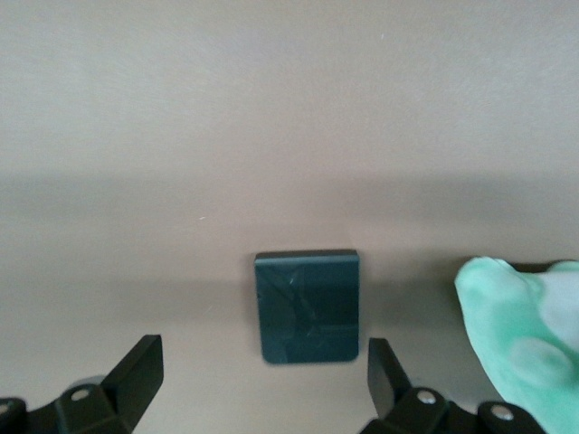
From the viewpoint of this shot, is pixel (308,101) under 10 centimetres away? Return JSON.
Answer: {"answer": false}
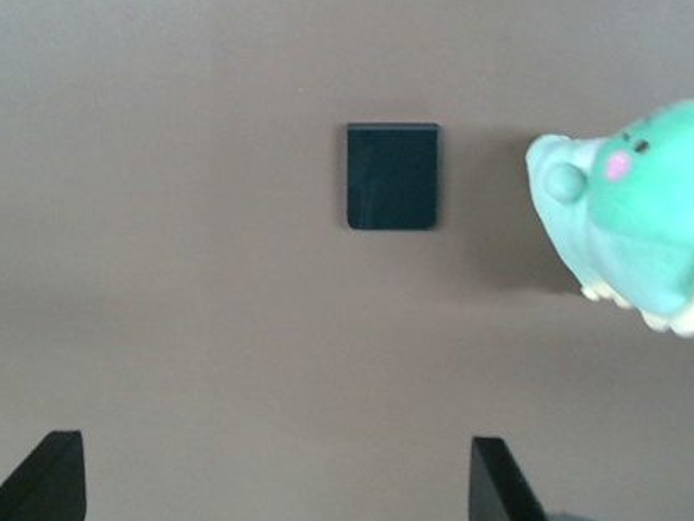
From the viewpoint of this shot, is pixel (601,442) under 40 centimetres away? Return JSON.
Answer: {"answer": false}
